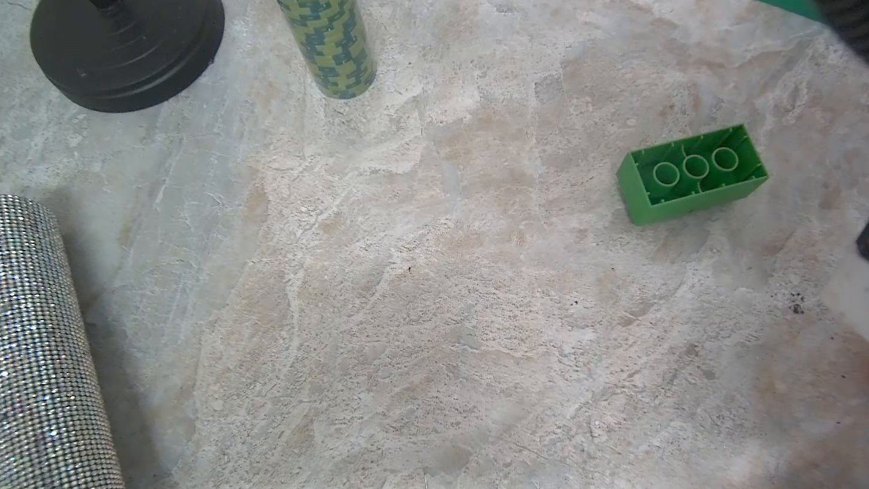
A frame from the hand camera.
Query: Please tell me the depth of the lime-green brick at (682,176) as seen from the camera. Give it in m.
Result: 0.20 m
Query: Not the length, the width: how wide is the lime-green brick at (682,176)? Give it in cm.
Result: 4 cm
